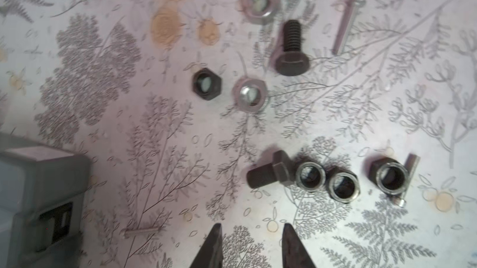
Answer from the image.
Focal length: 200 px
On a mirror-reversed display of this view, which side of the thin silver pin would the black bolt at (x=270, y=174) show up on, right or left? left
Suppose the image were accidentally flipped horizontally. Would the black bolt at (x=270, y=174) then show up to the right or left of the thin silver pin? left
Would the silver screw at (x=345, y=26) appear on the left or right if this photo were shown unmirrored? right
